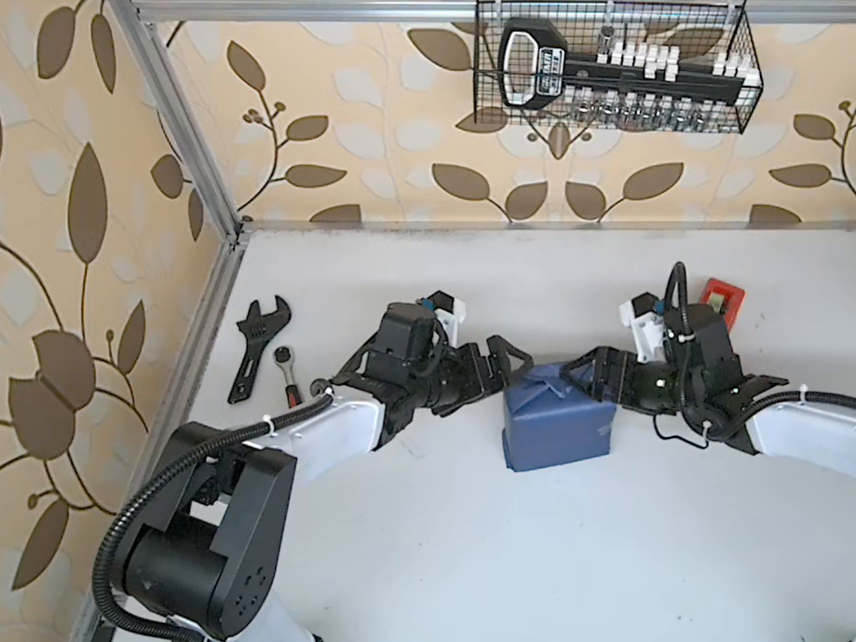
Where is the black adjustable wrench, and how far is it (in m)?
(259, 325), 1.080 m
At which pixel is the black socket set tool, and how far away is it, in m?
(618, 84), 0.869 m
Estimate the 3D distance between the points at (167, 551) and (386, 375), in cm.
30.1
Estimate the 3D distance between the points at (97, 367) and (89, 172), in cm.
25.3
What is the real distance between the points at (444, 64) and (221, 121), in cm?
38.3
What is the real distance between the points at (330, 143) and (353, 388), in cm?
57.5
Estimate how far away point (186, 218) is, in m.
1.15
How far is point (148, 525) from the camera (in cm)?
47.6
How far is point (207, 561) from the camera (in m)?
0.47
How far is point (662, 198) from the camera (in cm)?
122.1
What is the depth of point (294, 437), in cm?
54.4
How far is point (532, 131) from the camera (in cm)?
111.0
